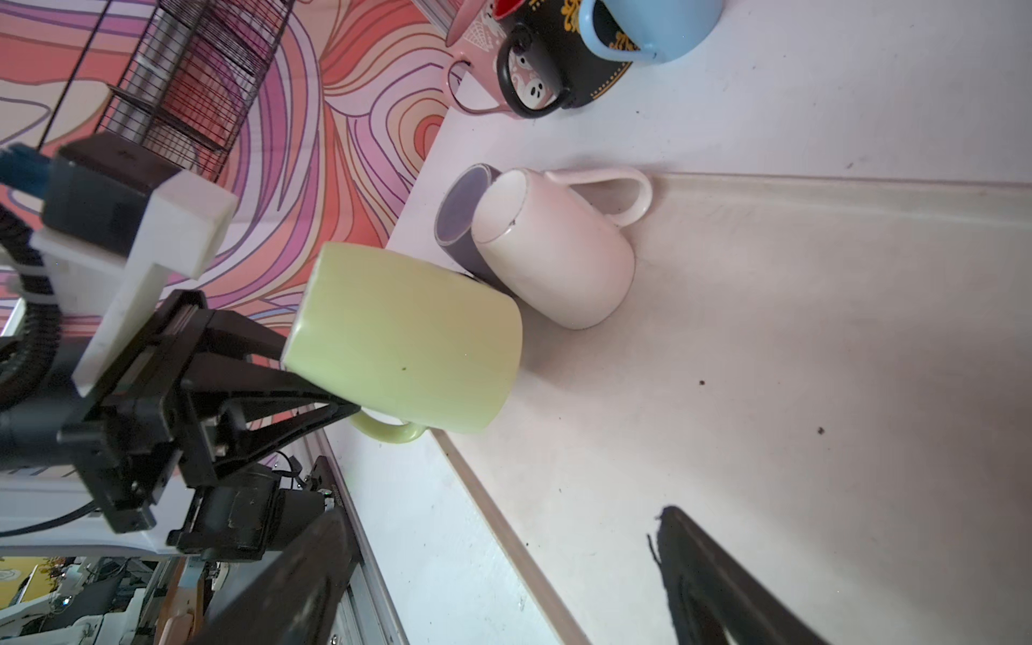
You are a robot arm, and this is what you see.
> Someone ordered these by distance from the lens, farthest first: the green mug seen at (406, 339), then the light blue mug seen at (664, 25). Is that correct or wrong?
wrong
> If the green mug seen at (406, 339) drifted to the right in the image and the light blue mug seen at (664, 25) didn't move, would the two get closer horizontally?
yes
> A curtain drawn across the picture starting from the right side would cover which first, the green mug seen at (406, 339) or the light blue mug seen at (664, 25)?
the light blue mug
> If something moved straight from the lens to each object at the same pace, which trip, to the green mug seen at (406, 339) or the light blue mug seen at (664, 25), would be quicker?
the green mug
